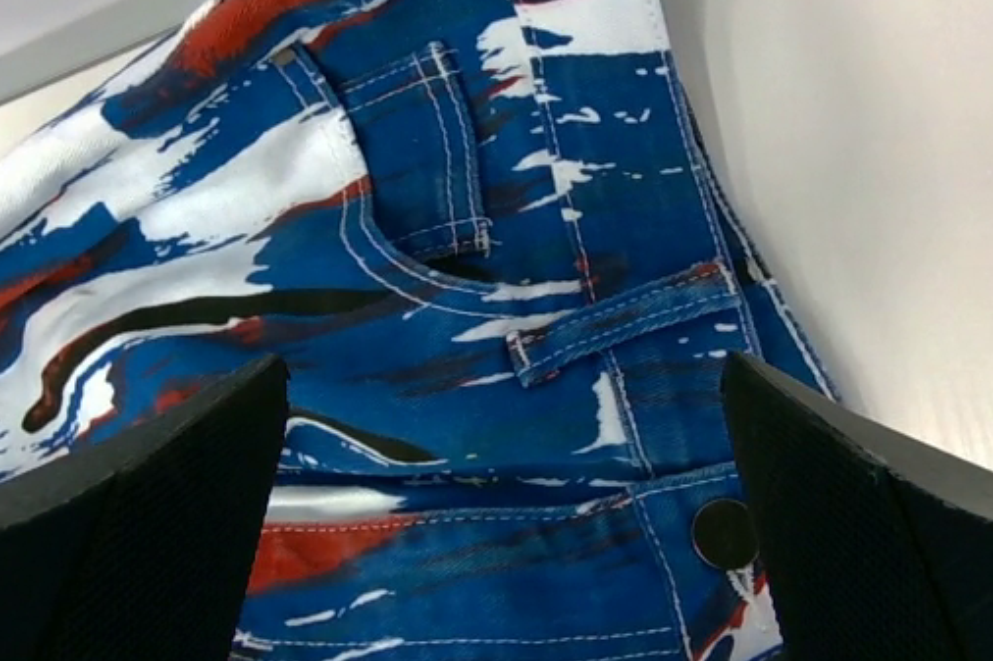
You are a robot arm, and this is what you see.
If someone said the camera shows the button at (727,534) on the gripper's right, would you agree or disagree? agree
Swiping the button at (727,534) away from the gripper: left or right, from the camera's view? right
